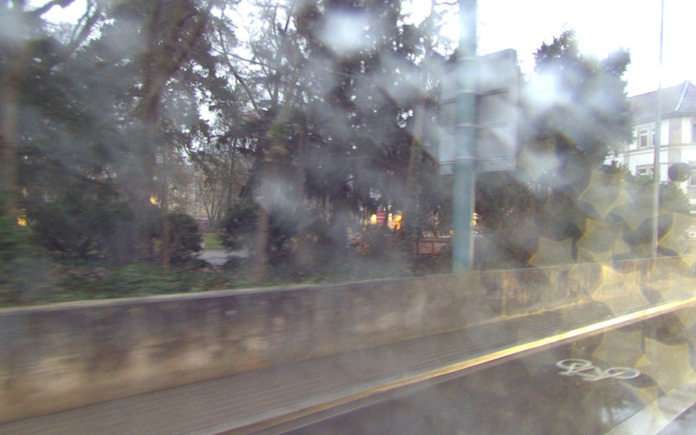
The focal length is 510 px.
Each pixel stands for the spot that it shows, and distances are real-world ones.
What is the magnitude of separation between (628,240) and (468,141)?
13252 millimetres

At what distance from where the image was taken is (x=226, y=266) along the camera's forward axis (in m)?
14.5

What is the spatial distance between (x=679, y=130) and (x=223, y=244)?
5002 cm

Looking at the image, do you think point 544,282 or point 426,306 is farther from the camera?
point 544,282

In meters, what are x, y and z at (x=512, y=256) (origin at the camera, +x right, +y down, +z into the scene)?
(3.65, 0.84, 11.89)

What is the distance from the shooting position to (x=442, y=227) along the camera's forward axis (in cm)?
1095

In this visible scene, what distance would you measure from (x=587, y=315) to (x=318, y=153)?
7883 mm

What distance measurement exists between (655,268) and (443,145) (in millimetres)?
8202

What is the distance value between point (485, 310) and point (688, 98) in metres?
54.4

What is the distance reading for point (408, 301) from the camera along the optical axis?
22.0 feet

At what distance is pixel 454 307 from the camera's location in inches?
294

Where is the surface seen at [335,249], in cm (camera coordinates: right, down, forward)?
(-44, 98, 1642)

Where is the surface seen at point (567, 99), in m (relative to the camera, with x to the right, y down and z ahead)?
(5.85, -3.05, 14.49)

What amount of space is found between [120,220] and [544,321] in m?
9.14

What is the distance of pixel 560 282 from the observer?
9969 mm

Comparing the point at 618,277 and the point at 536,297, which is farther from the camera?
the point at 618,277

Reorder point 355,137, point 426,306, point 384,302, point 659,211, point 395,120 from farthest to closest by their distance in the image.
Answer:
point 659,211, point 395,120, point 355,137, point 426,306, point 384,302

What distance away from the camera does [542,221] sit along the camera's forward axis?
13.2 meters

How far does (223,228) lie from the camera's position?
14.6 metres

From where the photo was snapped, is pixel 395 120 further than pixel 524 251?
Yes

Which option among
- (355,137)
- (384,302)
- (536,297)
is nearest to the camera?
(384,302)

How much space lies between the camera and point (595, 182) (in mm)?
16008

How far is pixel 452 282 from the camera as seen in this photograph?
24.3ft
